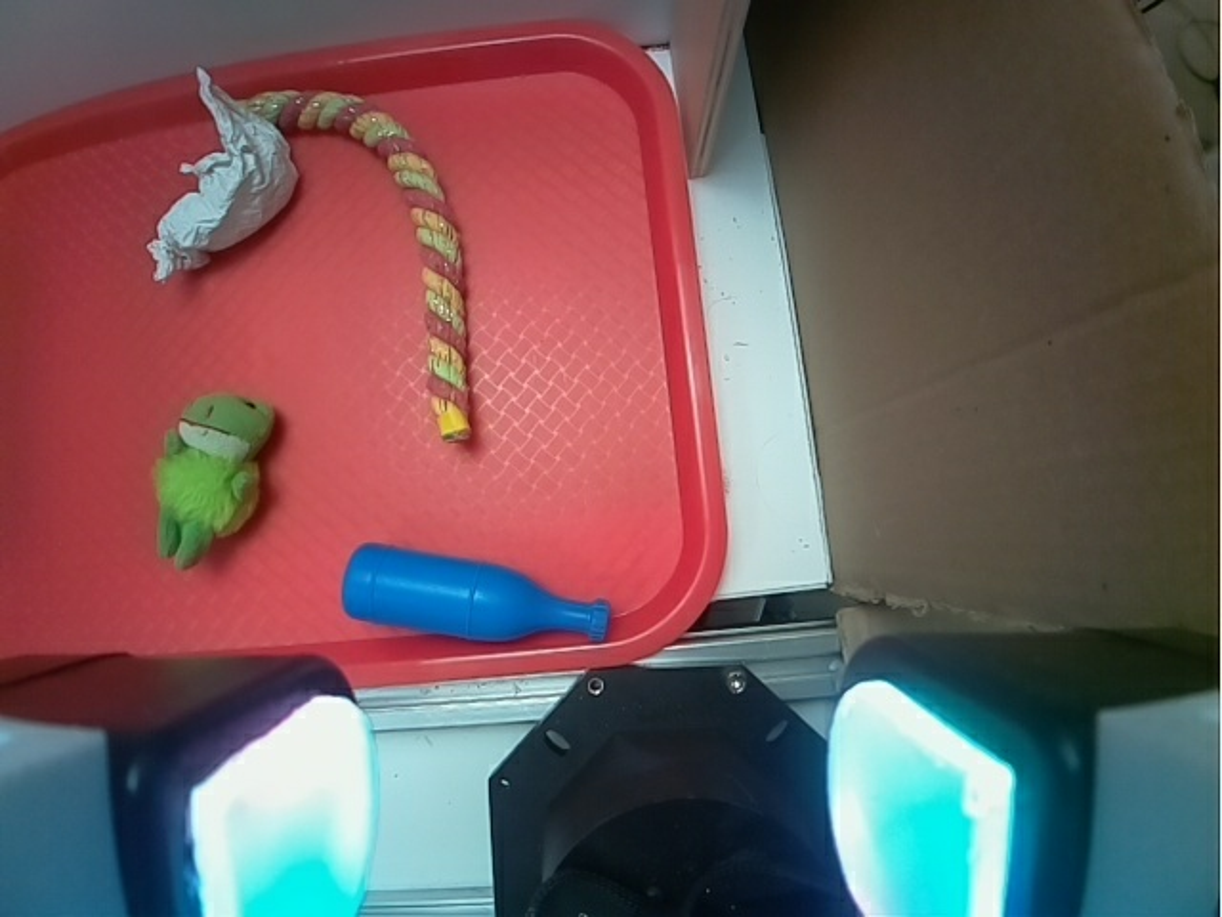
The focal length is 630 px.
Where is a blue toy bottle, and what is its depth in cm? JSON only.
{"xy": [468, 598], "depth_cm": 26.0}
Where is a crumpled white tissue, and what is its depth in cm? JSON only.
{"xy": [226, 191], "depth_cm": 26.9}
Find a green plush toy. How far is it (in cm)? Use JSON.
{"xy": [212, 476], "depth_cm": 26.0}
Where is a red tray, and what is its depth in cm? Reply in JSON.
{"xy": [594, 230], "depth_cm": 29.6}
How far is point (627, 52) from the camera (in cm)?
29.4
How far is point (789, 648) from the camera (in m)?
0.278
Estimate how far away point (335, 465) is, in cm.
28.9
